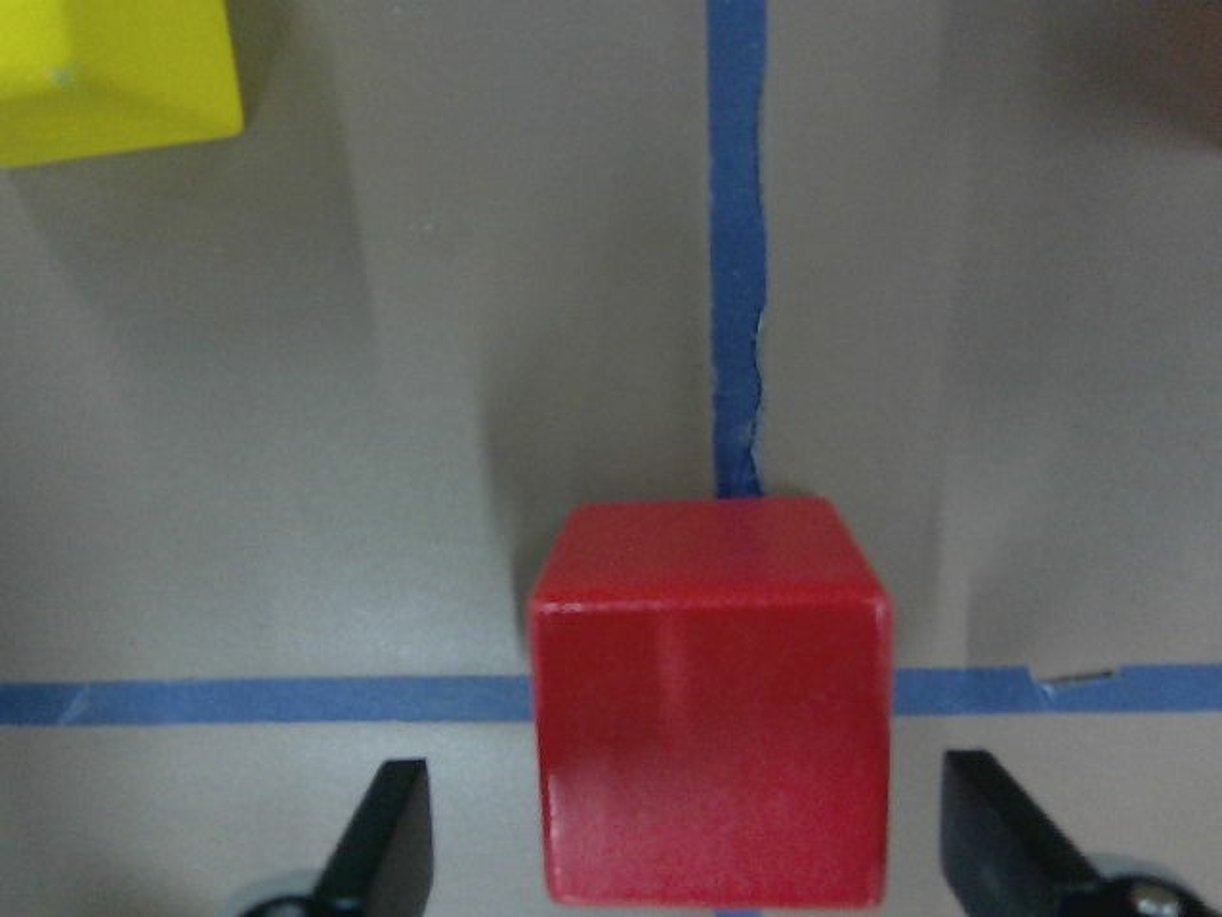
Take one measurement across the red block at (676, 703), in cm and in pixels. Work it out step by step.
Real span ~ 4.7 cm
Edges: (537, 703), (888, 703)
Span in pixels = 888 - 537 = 351 px
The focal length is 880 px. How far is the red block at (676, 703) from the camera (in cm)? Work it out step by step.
Depth = focal length * real span / span in pixels = 880 * 4.7 / 351 = 11.8 cm
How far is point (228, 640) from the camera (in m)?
0.178
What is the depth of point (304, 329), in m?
0.163
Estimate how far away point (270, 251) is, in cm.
16.0
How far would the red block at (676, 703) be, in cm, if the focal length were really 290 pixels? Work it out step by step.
Depth = focal length * real span / span in pixels = 290 * 4.7 / 351 = 3.9 cm
